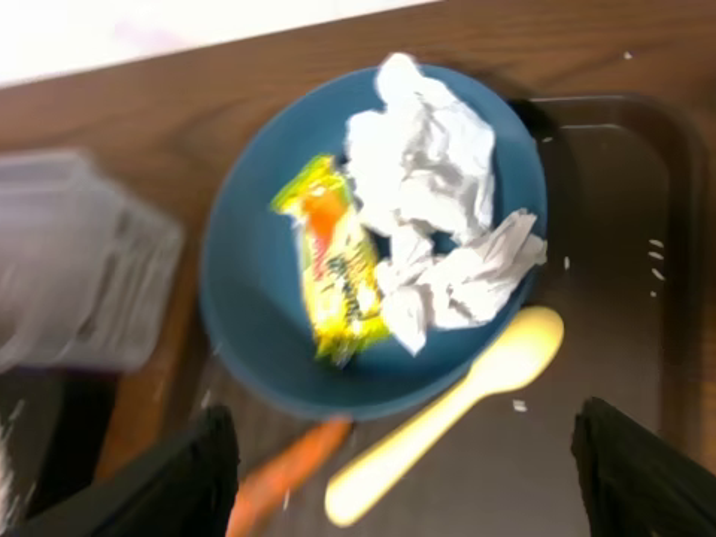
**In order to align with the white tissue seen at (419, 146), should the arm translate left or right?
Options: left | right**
right

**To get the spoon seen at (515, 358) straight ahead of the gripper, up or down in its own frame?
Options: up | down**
down

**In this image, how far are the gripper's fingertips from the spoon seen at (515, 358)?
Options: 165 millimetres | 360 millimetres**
165 millimetres

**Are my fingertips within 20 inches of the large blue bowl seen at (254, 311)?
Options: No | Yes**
Yes

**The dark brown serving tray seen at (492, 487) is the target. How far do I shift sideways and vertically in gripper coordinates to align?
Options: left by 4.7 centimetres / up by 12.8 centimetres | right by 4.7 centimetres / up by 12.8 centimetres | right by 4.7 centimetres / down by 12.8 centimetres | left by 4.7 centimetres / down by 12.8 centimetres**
right by 4.7 centimetres / down by 12.8 centimetres

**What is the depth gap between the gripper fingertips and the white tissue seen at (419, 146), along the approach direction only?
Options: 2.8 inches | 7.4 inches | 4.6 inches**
7.4 inches

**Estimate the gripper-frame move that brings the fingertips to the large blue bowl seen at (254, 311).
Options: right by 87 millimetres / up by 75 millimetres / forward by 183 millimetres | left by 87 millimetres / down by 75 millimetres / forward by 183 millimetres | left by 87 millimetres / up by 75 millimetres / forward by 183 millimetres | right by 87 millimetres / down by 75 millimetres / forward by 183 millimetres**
left by 87 millimetres / down by 75 millimetres / forward by 183 millimetres

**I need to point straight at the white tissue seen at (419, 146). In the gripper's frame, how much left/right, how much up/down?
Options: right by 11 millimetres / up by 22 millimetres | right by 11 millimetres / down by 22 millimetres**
right by 11 millimetres / up by 22 millimetres

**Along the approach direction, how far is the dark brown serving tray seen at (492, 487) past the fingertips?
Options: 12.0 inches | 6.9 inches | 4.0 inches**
4.0 inches

